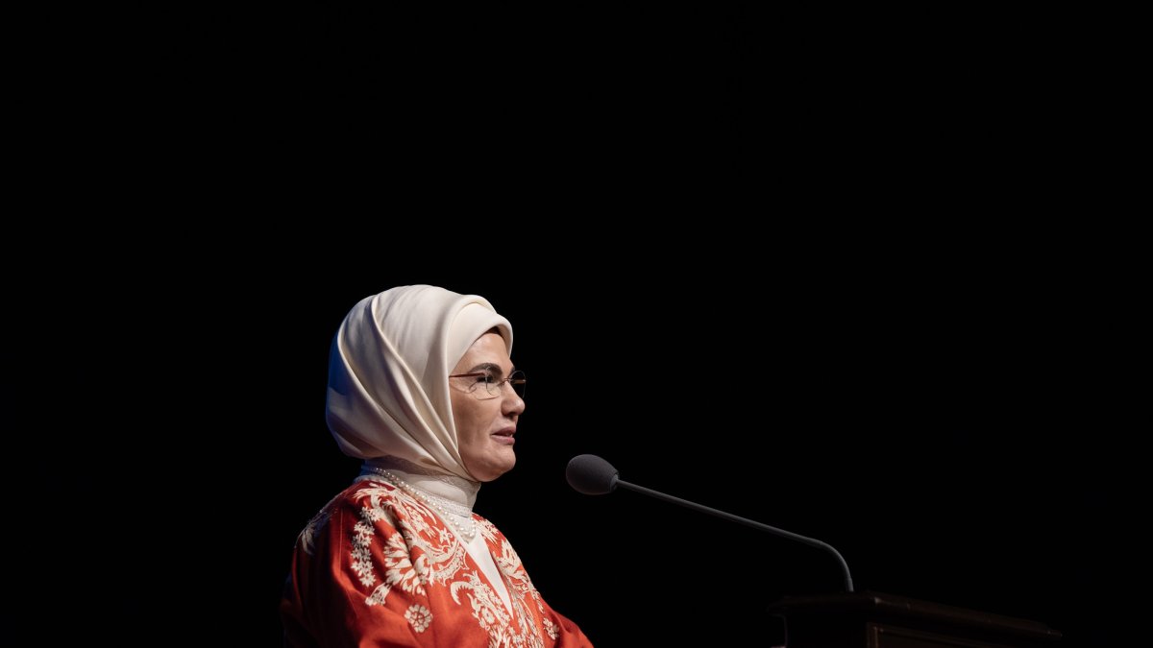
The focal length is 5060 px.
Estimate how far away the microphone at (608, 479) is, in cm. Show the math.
Edge pixels: (566, 466), (851, 571)
Physical size parallel to the image plane ≈ 36.1 cm
Size in the image = √((851 − 566)² + (571 − 466)²) = 304 px
Distance = focal length × physical size / size in the image = 5060 × 36.1 / 304 = 600.9 cm
